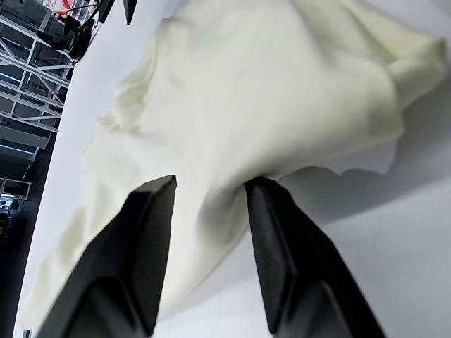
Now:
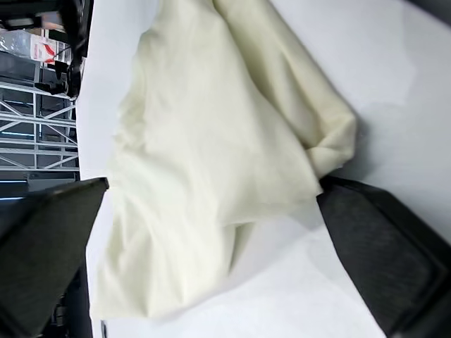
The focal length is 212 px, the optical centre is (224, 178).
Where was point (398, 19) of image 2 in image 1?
out of view
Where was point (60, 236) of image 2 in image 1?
on the gripper
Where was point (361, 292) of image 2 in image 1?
on the gripper
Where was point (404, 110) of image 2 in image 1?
out of view
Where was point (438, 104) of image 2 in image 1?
out of view
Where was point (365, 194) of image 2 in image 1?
on the gripper
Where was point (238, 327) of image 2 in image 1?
out of view
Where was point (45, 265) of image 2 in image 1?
on the gripper
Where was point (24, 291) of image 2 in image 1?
on the gripper
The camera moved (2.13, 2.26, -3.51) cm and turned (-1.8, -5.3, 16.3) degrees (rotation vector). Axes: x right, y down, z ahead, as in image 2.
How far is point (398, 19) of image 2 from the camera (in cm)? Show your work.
In image 1: out of view, so can't triangulate
Depth ≈ 7.1 cm
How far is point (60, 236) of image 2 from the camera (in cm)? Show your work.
In image 1: it moves with the camera, so can't triangulate
Depth ≈ 6.7 cm
